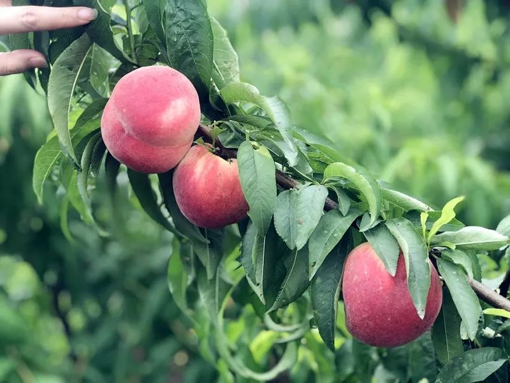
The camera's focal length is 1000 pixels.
For this image, determine the depth of the green leaf at x=65, y=89.
About 714 mm.

Say the depth of the peach at x=150, y=119.
About 688 mm.

Need depth of the narrow leaf at x=413, y=260 from the camera.
About 655 mm.

Quick one: depth of the spot at x=187, y=106?
About 688 mm.

Measure the peach at x=150, y=119 to the green leaf at x=65, y=89, straight line.
About 72 mm.

